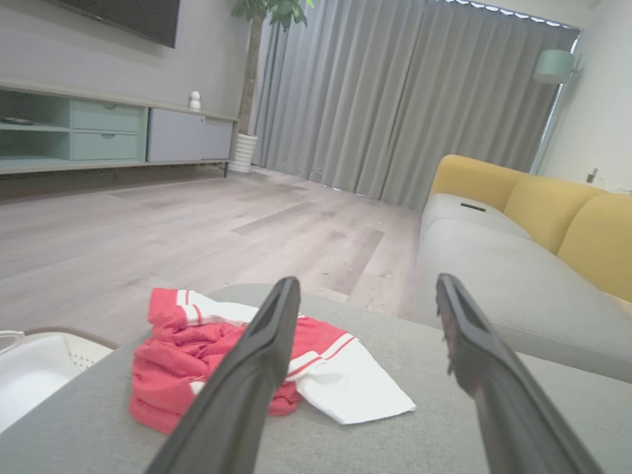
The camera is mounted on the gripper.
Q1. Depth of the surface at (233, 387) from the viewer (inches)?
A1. 2.8in

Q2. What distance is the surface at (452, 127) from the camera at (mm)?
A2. 3527mm

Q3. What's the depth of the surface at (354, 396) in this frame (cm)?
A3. 32.2cm

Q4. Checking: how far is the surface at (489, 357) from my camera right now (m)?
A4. 0.067m

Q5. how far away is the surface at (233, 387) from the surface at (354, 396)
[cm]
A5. 28.5cm

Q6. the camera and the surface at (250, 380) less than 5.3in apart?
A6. yep

